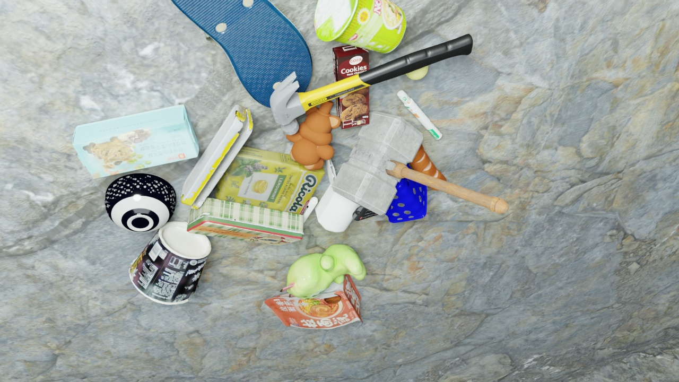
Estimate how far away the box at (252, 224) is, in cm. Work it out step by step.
Opposite edges: (189, 214), (303, 232)
True span: about 22.2 cm
Span in pixels = sqrt((303 - 189)^2 + (232 - 214)^2) = 115 px
Focal length: about 490 px
Distance = focal length * true span / span in pixels = 490 * 22.2 / 115 = 94.6 cm
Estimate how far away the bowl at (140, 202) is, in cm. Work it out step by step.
Opposite edges: (104, 202), (176, 202)
True span: about 12.7 cm
Span in pixels = 176 - 104 = 72 px
Distance = focal length * true span / span in pixels = 490 * 12.7 / 72 = 86.4 cm
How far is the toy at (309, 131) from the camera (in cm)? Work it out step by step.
Opposite edges: (332, 104), (290, 154)
True span: about 11.4 cm
Span in pixels = sqrt((332 - 290)^2 + (154 - 104)^2) = 65 px
Distance = focal length * true span / span in pixels = 490 * 11.4 / 65 = 85.9 cm
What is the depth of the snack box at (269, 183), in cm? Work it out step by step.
Opposite edges: (225, 171), (316, 188)
True span: about 17.2 cm
Span in pixels = sqrt((316 - 225)^2 + (188 - 171)^2) = 93 px
Distance = focal length * true span / span in pixels = 490 * 17.2 / 93 = 90.6 cm
